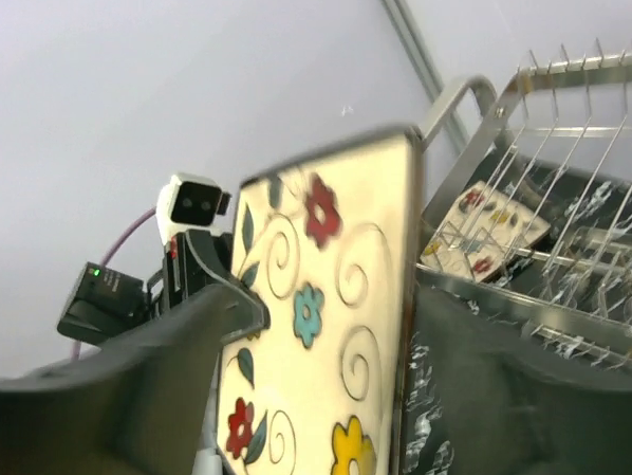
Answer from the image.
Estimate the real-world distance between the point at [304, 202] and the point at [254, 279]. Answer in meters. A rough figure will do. They're about 0.09 meters apart.
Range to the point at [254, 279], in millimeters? Around 299 millimeters.
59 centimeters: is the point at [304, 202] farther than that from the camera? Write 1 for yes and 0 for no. 0
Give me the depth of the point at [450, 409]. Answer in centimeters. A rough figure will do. It's about 10 centimeters away.
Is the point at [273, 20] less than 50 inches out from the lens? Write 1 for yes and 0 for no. 1
